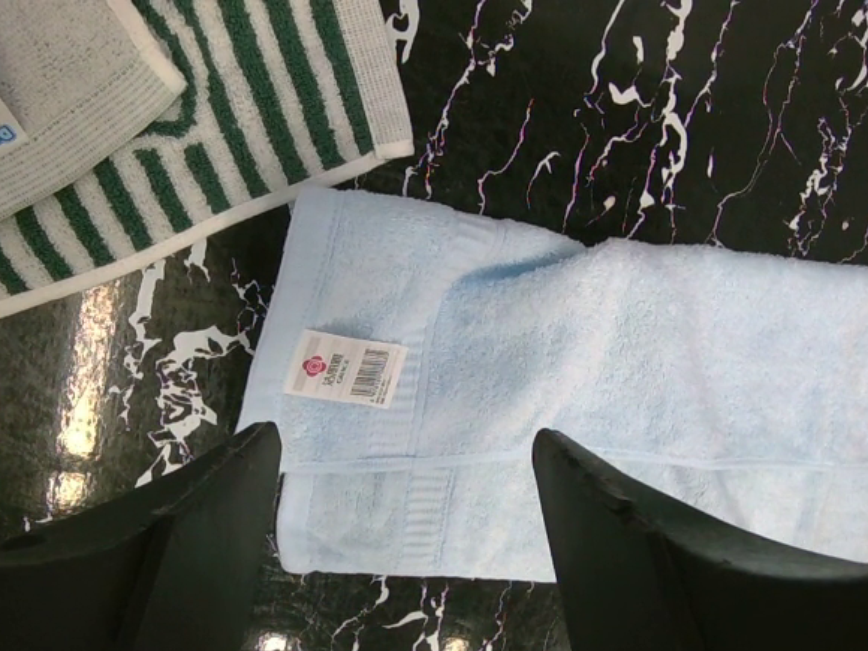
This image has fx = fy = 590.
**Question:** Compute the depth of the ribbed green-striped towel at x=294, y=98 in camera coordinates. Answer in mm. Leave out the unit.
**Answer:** 222

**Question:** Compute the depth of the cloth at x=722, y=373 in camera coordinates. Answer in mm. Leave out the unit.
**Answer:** 311

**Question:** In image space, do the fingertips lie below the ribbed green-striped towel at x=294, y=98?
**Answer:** yes

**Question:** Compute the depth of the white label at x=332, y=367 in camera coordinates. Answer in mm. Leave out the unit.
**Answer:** 246

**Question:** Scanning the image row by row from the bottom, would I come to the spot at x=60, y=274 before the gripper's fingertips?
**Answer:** no

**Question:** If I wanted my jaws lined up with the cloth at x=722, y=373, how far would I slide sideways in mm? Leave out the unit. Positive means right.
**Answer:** 166

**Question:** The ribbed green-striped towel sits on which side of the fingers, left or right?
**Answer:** left

